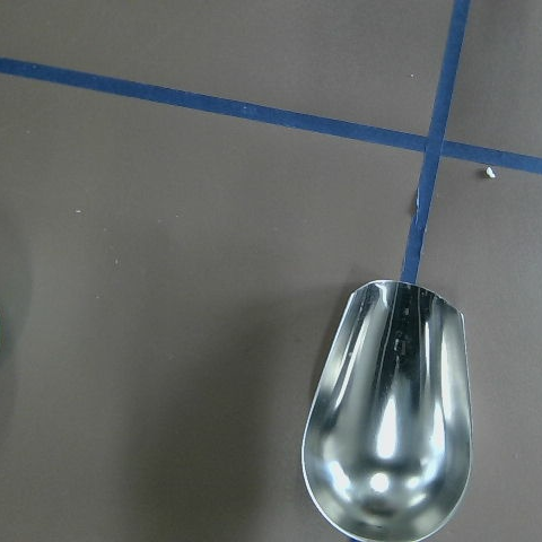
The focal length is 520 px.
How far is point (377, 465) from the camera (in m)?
0.31
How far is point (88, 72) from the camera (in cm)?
33.2
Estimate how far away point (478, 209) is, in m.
0.33
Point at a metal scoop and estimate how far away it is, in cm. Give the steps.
Pixel: (386, 439)
Edges: (311, 411), (470, 411)
Apparent size = 470 - 311 = 159 px
Actual size: about 9.6 cm
Distance = focal length * actual size / apparent size = 520 * 9.6 / 159 = 31.4 cm
